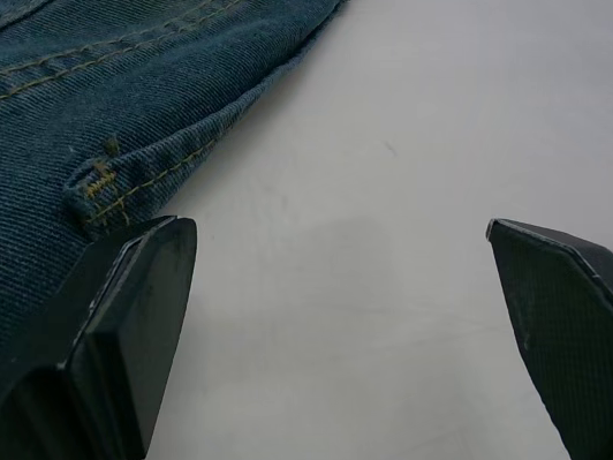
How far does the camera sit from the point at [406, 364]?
Somewhere near 131 millimeters.
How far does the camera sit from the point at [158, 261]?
Somewhere near 73 millimeters.
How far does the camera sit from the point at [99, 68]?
Somewhere near 126 millimeters.
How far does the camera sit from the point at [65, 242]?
Somewhere near 89 millimeters.
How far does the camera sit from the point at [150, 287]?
Somewhere near 69 millimeters.
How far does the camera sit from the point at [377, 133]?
Somewhere near 174 millimeters.
